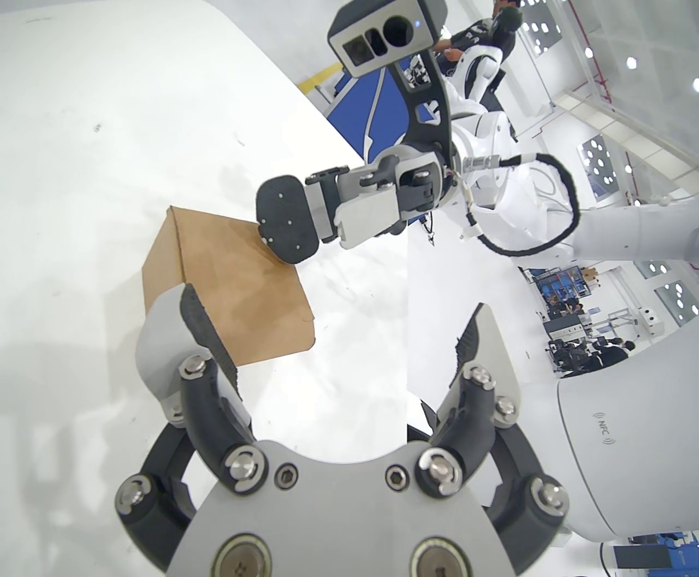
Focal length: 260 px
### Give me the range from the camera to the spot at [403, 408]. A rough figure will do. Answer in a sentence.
Looking through the camera, the spot at [403, 408] is about 351 mm away.

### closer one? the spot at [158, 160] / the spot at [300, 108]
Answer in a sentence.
Checking the spot at [158, 160] against the spot at [300, 108], the one with less depth is the spot at [158, 160].

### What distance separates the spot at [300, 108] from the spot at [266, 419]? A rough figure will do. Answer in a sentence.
In the real scene, the spot at [300, 108] and the spot at [266, 419] are separated by 545 mm, point to point.

